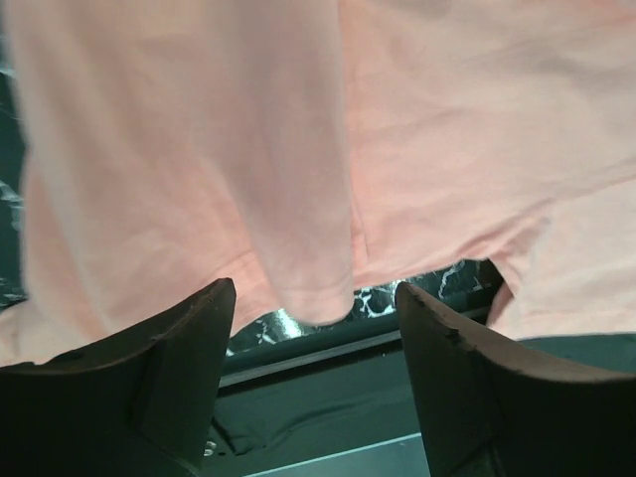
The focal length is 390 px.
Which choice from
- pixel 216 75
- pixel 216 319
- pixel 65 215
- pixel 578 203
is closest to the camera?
pixel 216 319

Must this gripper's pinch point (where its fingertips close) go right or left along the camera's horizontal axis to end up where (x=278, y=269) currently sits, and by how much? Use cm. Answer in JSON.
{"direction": "left", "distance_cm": 2.1}

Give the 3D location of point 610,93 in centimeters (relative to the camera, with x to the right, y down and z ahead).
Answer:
(16.6, -8.4, 21.8)

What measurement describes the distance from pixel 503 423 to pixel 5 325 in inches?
12.27

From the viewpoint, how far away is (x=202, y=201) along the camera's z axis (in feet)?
0.75

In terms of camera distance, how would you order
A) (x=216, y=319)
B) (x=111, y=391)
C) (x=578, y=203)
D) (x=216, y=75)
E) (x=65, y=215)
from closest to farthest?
(x=111, y=391) → (x=216, y=319) → (x=216, y=75) → (x=65, y=215) → (x=578, y=203)

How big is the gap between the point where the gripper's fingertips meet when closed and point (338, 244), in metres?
0.07

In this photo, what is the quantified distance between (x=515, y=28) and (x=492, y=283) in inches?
6.64

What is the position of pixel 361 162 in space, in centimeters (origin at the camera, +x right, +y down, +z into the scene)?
(2.4, -4.6, 22.5)

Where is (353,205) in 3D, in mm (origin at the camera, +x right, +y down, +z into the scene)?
(20, -22, 234)

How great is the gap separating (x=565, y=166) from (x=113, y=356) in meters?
0.26

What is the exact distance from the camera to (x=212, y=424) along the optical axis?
0.33 meters

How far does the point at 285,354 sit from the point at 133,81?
21.4 centimetres

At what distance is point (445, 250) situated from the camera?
26.5cm

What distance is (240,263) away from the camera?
252mm

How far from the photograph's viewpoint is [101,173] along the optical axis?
213 mm

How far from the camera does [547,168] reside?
0.24m

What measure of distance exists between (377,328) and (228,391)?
0.442ft

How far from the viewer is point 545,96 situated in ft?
0.71

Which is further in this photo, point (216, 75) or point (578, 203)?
point (578, 203)

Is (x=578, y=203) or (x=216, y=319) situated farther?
(x=578, y=203)

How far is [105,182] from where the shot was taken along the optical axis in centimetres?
21.5

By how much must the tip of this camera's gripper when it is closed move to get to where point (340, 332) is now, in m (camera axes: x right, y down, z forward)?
(0.018, 0.050, 0.150)

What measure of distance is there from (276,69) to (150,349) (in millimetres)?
158

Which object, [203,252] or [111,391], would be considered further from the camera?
[203,252]

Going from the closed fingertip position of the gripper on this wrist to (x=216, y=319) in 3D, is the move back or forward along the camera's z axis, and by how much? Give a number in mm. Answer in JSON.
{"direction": "back", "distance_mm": 19}

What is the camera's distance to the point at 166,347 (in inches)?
3.51
